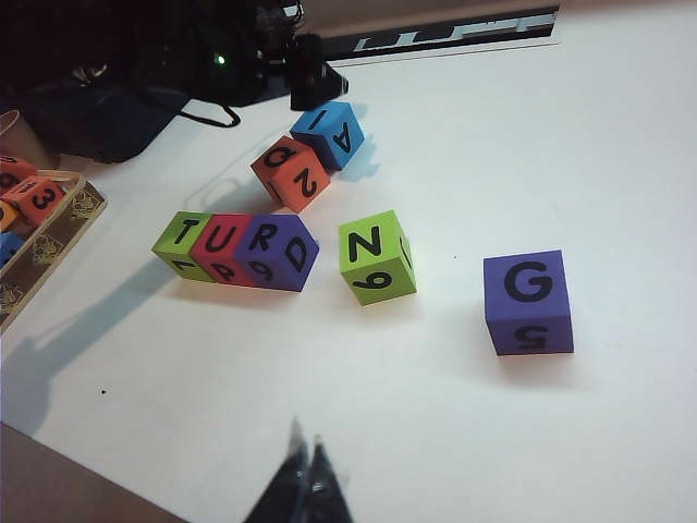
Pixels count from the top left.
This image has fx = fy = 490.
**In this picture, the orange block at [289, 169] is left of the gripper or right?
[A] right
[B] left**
B

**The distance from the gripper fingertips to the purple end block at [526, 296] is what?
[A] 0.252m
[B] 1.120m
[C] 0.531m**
A

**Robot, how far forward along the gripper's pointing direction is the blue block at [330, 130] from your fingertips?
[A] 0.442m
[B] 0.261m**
A

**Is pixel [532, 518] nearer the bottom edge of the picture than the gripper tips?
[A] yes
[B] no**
A

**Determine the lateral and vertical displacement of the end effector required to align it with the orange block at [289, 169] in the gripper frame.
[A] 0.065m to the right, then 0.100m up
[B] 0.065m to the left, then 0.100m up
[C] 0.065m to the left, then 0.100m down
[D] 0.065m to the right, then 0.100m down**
C

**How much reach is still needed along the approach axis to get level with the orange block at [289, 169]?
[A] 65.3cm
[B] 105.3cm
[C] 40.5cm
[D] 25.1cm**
C

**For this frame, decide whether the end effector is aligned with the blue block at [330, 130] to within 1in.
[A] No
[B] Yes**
A

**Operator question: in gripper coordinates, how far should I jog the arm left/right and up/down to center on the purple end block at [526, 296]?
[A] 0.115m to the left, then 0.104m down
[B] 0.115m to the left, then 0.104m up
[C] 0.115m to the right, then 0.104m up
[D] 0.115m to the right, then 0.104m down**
D

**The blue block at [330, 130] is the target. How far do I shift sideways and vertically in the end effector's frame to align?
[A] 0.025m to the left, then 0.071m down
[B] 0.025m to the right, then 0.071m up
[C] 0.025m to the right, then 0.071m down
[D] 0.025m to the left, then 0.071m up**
A

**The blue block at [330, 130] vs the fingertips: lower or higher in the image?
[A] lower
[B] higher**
B

